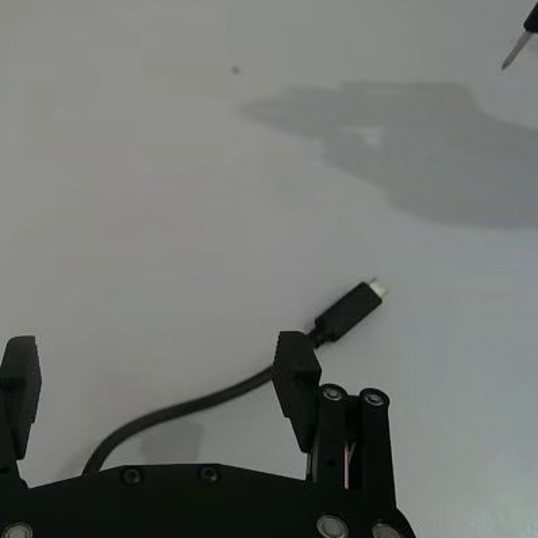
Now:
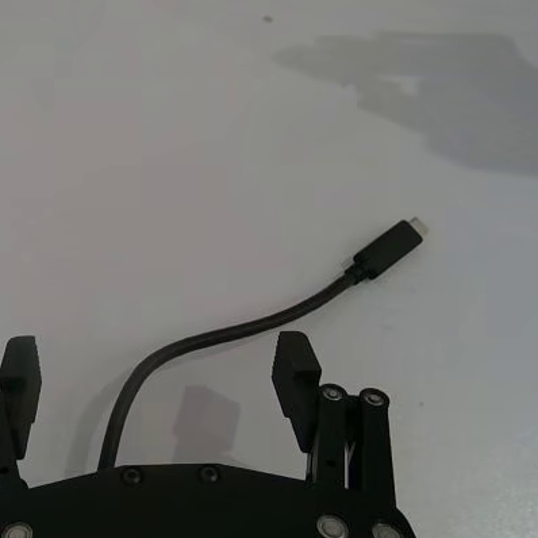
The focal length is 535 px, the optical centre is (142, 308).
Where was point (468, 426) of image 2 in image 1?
[421, 487]
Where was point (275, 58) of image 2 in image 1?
[245, 112]
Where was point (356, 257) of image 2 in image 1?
[317, 321]
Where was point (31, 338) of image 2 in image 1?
on the gripper
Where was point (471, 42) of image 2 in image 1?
[433, 94]
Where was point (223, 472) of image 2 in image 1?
on the gripper
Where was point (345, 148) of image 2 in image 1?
[311, 204]
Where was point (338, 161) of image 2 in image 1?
[304, 218]
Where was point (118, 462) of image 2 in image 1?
hidden
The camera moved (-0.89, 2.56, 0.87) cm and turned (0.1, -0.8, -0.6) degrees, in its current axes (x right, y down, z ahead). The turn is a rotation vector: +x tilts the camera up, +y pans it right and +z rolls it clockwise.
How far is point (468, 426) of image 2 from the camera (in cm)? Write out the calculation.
Match in image 1: (421, 487)
Lens distortion: small
Without the rotation = (421, 487) rotated by (-0.1, 0.8, 0.6) degrees = (429, 492)
Shift in y = 492 - 426 = 66 px
Pixels from centre = 492 - 308 = 184 px
Depth = (focal length * move down - pixels from centre * move ahead) / shift = (535 * 2.56 - 184 * 0.87) / 66 = (1369.6 - 160.08) / 66 = 1209.52 / 66 = 18.3 cm
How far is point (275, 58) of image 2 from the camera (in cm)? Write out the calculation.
Match in image 1: (245, 112)
Lens distortion: small
Without the rotation = (245, 112) rotated by (-0.1, 0.8, 0.6) degrees = (255, 114)
Shift in y = 114 - 58 = 56 px
Pixels from centre = 114 - 308 = -194 px
Depth = (focal length * move down - pixels from centre * move ahead) / shift = (535 * 2.56 - (-194) * 0.87) / 56 = (1369.6 - (-168.78)) / 56 = 1538.38 / 56 = 27.5 cm
